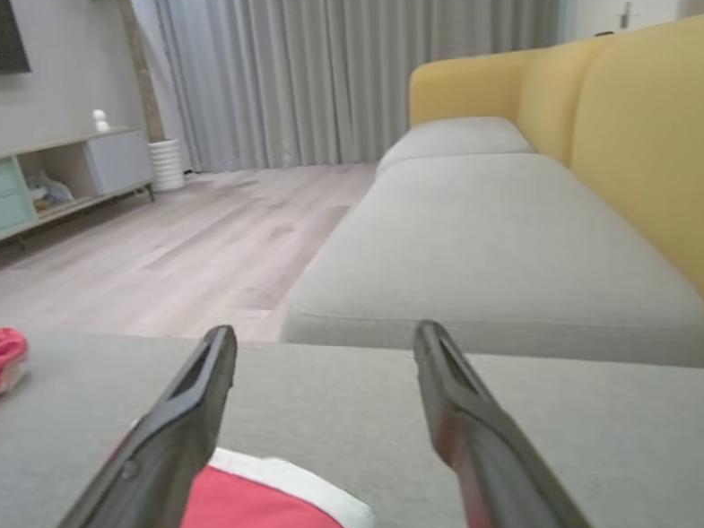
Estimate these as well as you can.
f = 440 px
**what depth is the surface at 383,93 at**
The camera sees the surface at 383,93 at a depth of 11.9 ft.

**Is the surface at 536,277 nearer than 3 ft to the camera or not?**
yes

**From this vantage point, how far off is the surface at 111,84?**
The image puts the surface at 111,84 at a depth of 10.3 ft.

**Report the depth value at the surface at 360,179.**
The surface at 360,179 appears at a camera distance of 10.3 ft.

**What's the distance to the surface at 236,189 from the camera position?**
The estimated depth of the surface at 236,189 from the camera is 10.6 ft.

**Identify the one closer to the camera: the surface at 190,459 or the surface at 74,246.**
Weighing the surface at 190,459 against the surface at 74,246 for camera distance, the nearer is the surface at 190,459.

